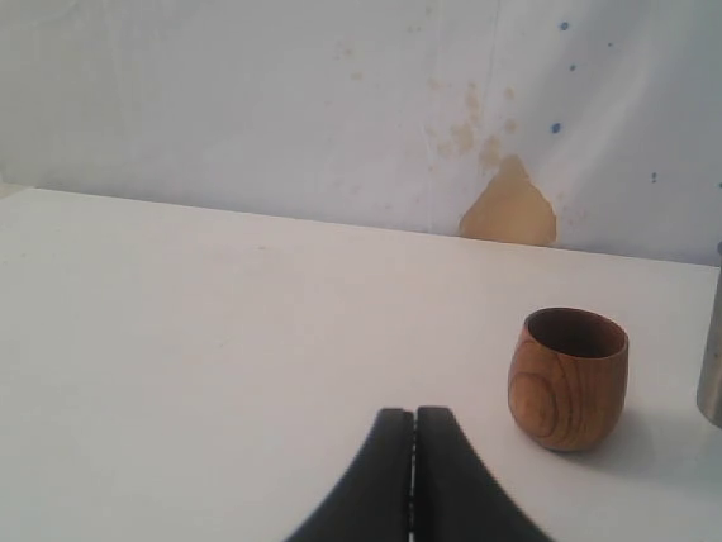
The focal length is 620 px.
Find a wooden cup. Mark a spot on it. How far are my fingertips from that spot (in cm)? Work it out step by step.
Where the fingertips would meet: at (411, 441), depth ≈ 12.0 cm
Wooden cup: at (570, 360), depth ≈ 30.4 cm
Ahead = object depth - fingertip depth = 30.4 - 12.0 = 18.4 cm
Right of the fingertips ≈ 8.0 cm
Down from the fingertips ≈ 0.9 cm
Straight-line distance = √(ahead² + right² + down²) = √(18.4² + 8.0² + 0.9²) = 20.1 cm
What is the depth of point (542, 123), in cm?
56.4
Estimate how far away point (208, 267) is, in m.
0.532
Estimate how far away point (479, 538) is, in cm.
7.3
